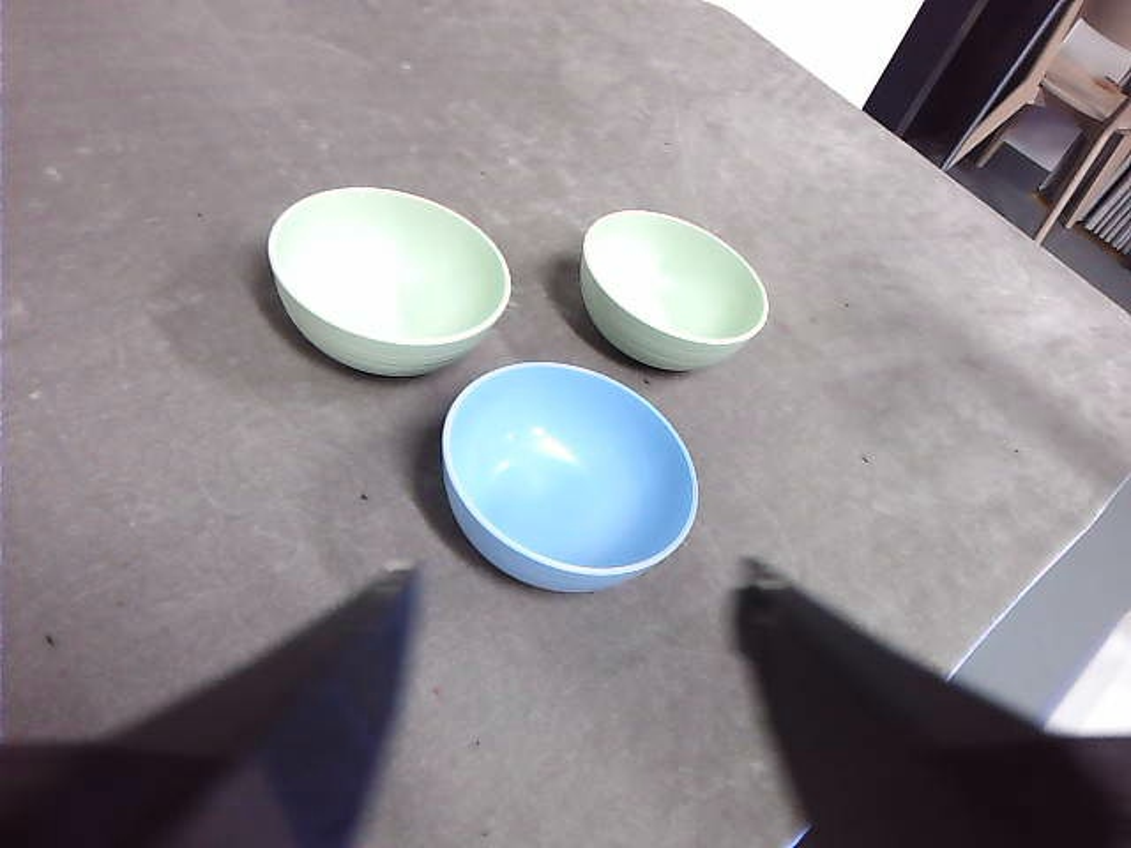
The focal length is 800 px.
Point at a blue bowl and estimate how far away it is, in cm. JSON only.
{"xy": [571, 486], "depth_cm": 46.4}
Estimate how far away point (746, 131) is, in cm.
89.8
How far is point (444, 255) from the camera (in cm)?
52.4
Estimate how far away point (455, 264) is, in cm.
52.2
